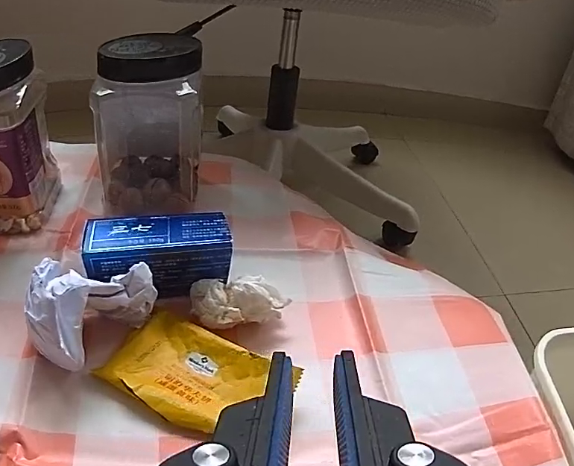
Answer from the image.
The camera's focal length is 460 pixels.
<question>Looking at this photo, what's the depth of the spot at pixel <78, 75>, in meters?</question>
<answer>1.139 m</answer>
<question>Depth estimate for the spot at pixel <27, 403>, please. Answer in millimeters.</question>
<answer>258 mm</answer>
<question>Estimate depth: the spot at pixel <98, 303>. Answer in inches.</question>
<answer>11.0 in</answer>
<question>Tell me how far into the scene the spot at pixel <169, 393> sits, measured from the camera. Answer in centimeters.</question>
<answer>27.2 cm</answer>
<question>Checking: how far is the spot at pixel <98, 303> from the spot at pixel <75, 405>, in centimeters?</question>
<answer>7.1 cm</answer>
